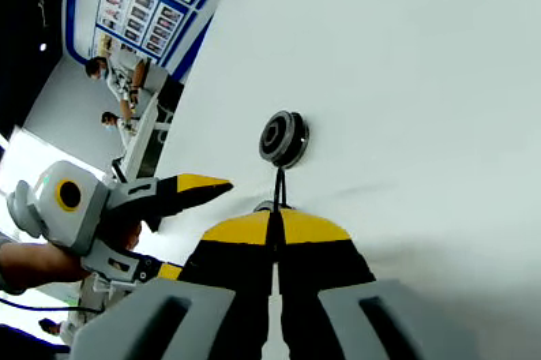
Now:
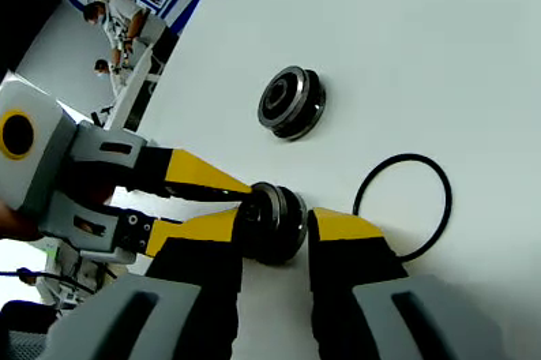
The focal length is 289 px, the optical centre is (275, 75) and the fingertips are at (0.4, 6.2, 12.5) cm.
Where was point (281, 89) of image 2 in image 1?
[274, 130]
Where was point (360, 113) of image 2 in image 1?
[347, 137]
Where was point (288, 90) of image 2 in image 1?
[279, 130]
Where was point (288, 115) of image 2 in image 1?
[280, 149]
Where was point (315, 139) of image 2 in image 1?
[305, 166]
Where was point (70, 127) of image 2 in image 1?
[104, 188]
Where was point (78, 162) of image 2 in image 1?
[114, 208]
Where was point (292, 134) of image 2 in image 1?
[286, 162]
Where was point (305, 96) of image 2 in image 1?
[292, 133]
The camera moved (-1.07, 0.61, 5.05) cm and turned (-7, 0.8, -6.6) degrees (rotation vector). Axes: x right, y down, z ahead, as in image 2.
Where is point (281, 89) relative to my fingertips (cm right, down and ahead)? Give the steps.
In image 1: (274, 130)
Lens distortion: small
Corrected for the turn = (274, 130) rotated by (7, -0.8, 6.6) degrees = (266, 93)
Shift in x = 266 - 281 = -15 px
Pixels from centre = 266 - 275 = -9 px
Depth = (focal length × move right - pixels from centre × move ahead) / shift = (289 × (-1.07) - (-9) × 5.05) / (-15) = (-309.23 - (-45.45)) / (-15) = -263.78 / (-15) = 17.6 cm
Right of the camera = (x - centre x) × depth / focal length = (281 - 275) × 17.6 / 289 = 0.4 cm
Down from the camera = (y - centre y) × depth / focal length = (89 - 75) × 17.6 / 289 = 0.9 cm
From the fingertips = (right, down, depth) - fingertips = (0.4, 0.9, 17.6) - (0.4, 6.2, 12.5) = (0.0, -5.3, 5.1) cm
Between the fingers? no
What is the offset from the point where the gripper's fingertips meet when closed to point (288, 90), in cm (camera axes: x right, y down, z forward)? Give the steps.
In image 1: (279, 130)
Lens distortion: small
Corrected for the turn = (279, 130) rotated by (7, -0.8, 6.6) degrees = (271, 94)
Shift in x = 271 - 288 = -17 px
Pixels from centre = 271 - 275 = -4 px
Depth = (focal length × move right - pixels from centre × move ahead) / shift = (289 × (-1.07) - (-4) × 5.05) / (-17) = (-309.23 - (-20.2)) / (-17) = -289.03 / (-17) = 17.0 cm
Right of the camera = (x - centre x) × depth / focal length = (288 - 275) × 17.0 / 289 = 0.8 cm
Down from the camera = (y - centre y) × depth / focal length = (90 - 75) × 17.0 / 289 = 0.9 cm
From the fingertips = (right, down, depth) - fingertips = (0.8, 0.9, 17.0) - (0.4, 6.2, 12.5) = (0.4, -5.3, 4.5) cm
Between the fingers? no
